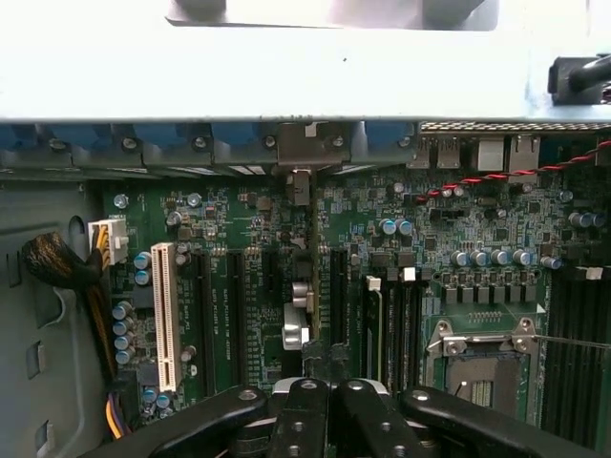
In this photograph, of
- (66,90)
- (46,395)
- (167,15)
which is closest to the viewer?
(66,90)

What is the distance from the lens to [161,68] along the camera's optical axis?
0.226 feet

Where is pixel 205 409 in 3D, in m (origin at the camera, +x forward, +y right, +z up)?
(0.091, -0.024, -0.043)

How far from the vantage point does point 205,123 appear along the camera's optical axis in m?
0.11

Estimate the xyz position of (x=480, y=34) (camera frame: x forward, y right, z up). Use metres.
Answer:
(0.072, 0.034, 0.038)

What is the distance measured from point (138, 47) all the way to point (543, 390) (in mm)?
296

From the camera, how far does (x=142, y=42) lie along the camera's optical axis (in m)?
0.07

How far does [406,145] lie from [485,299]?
0.16m

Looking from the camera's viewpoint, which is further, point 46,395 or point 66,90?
point 46,395

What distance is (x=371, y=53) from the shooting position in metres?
0.07

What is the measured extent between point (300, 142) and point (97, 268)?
0.397 ft

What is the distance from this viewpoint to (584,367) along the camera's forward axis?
24.6 centimetres

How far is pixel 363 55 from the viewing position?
0.232ft

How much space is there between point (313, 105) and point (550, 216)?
0.732 ft

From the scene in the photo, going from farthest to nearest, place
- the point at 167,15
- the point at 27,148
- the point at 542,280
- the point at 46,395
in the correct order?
the point at 542,280, the point at 167,15, the point at 46,395, the point at 27,148

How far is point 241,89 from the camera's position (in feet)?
0.23

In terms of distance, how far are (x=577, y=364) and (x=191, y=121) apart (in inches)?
11.30

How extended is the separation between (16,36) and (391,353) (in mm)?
228

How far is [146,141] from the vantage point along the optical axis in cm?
10.7

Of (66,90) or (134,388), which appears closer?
(66,90)

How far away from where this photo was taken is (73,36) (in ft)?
0.22

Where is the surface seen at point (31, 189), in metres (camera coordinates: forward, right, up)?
(0.162, -0.119, 0.019)

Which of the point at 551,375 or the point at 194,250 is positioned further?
the point at 551,375
